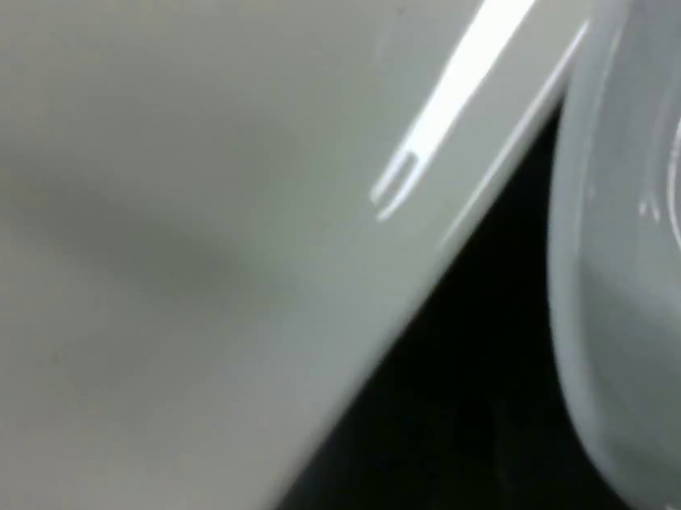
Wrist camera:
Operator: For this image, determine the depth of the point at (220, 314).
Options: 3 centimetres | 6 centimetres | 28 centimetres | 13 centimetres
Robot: 13 centimetres
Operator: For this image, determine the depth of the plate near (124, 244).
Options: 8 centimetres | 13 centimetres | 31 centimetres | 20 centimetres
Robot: 13 centimetres
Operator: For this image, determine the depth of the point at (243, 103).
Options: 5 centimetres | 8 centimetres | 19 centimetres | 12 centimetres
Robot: 12 centimetres
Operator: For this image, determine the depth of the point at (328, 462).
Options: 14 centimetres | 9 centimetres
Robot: 14 centimetres
